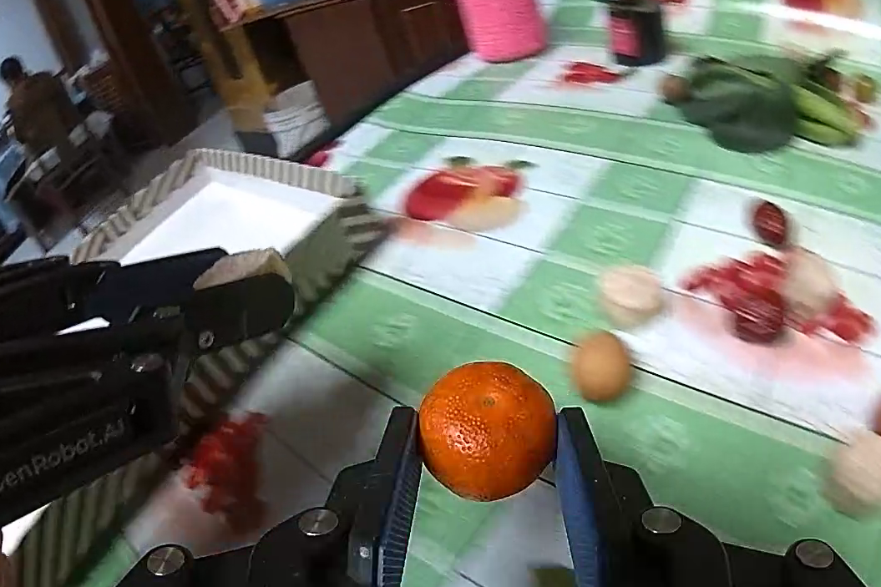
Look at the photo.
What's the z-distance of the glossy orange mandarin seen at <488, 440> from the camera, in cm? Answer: The camera is 10.5 centimetres from the glossy orange mandarin seen at <488, 440>.
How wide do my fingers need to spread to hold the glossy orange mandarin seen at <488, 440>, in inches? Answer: 1.2 inches
